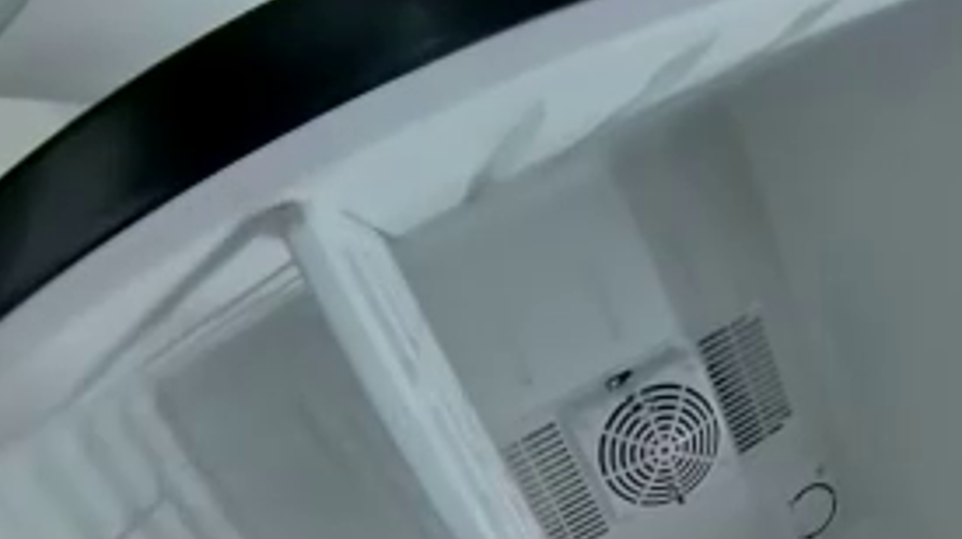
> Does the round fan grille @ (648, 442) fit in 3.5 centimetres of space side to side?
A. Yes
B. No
B
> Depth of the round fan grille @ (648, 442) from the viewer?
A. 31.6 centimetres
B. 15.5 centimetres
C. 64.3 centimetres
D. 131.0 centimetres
A
